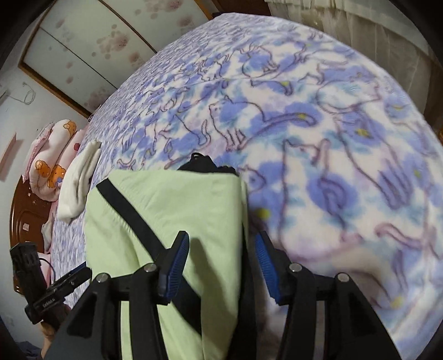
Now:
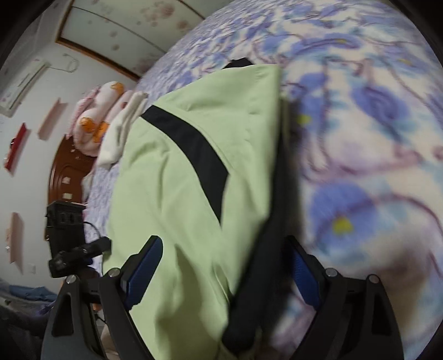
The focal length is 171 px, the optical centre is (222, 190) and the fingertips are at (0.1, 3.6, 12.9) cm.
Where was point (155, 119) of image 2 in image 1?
[115, 202]
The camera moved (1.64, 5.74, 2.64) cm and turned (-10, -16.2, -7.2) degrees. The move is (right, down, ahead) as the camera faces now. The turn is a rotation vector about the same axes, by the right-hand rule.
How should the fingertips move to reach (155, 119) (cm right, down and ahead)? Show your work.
In image 1: (115, 202)
Lens distortion: too large to triangulate
Depth ≈ 20.3 cm
Right of the camera ≈ -9.0 cm
Down from the camera ≈ -9.6 cm
From the fingertips = (right, down, depth) - fingertips = (-9.0, -9.6, 20.3) - (0.1, 3.6, 12.9) = (-9.1, -13.2, 7.4) cm
If I closed now, would that point be between the fingertips? no
